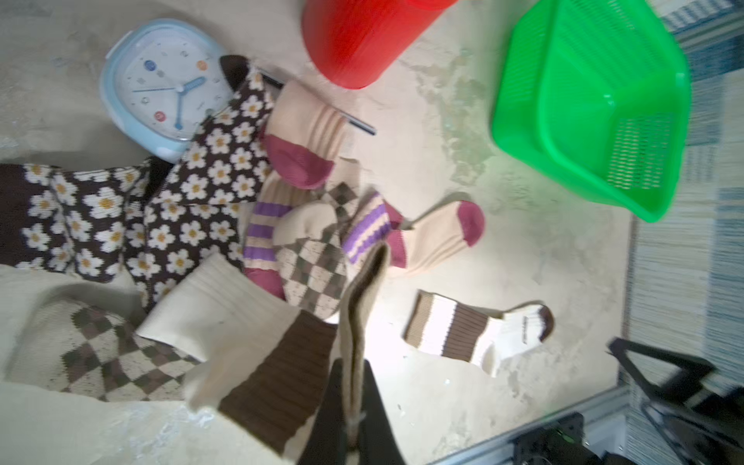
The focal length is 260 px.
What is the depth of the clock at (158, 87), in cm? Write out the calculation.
Actual span ≈ 9.8 cm
Edges: (121, 130), (206, 34)
Span in the image = √((206 − 121)² + (130 − 34)²) = 128 px
Distance = focal length × actual span / span in the image = 260 × 9.8 / 128 = 19.9 cm
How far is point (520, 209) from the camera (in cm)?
41.6
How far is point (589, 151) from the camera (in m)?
0.482
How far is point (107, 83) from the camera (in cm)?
19.0
